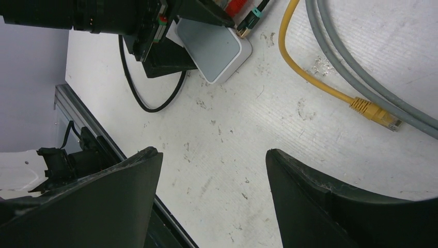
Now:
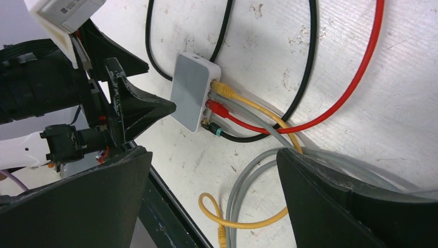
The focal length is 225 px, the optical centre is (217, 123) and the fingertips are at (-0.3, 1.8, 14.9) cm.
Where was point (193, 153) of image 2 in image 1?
[199, 179]
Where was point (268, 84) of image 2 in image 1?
[281, 113]
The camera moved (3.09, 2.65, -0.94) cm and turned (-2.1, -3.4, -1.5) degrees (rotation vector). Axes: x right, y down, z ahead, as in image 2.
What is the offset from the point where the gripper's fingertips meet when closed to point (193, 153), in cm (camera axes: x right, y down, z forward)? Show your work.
Same point in image 1: (199, 179)
Lens distortion: small
Without the rotation = (199, 179) rotated by (2.1, 3.4, 1.5) degrees = (211, 170)
Shift in x = 211 − 193 = 18 px
Pixels from centre = 211 − 217 = -6 px
Depth = (focal length × move right − pixels from centre × move ahead) ÷ shift = (225 × 3.09 − (-6) × (-0.94)) ÷ 18 = (695.25 − 5.64) ÷ 18 = 689.61 ÷ 18 = 38.3 cm
Right of the camera = (x − centre x) × depth ÷ focal length = (193 − 217) × 38.3 ÷ 225 = -4.1 cm
Down from the camera = (y − centre y) × depth ÷ focal length = (153 − 123) × 38.3 ÷ 225 = 5.1 cm
Offset = (right, down, depth) − fingertips = (-4.1, 5.1, 38.3) − (-0.3, 1.8, 14.9) = (-3.8, 3.3, 23.4) cm
Between the fingers? no
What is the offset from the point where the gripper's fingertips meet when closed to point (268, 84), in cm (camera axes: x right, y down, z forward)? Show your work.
Same point in image 1: (281, 113)
Lens distortion: small
Without the rotation = (281, 113) rotated by (2.1, 3.4, 1.5) degrees = (296, 106)
Shift in x = 296 − 268 = 28 px
Pixels from centre = 296 − 217 = 79 px
Depth = (focal length × move right − pixels from centre × move ahead) ÷ shift = (225 × 3.09 − 79 × (-0.94)) ÷ 28 = (695.25 − (-74.26)) ÷ 28 = 769.51 ÷ 28 = 27.5 cm
Right of the camera = (x − centre x) × depth ÷ focal length = (268 − 217) × 27.5 ÷ 225 = 6.2 cm
Down from the camera = (y − centre y) × depth ÷ focal length = (84 − 123) × 27.5 ÷ 225 = -4.8 cm
Offset = (right, down, depth) − fingertips = (6.2, -4.8, 27.5) − (-0.3, 1.8, 14.9) = (6.5, -6.6, 12.6) cm
Between the fingers? no
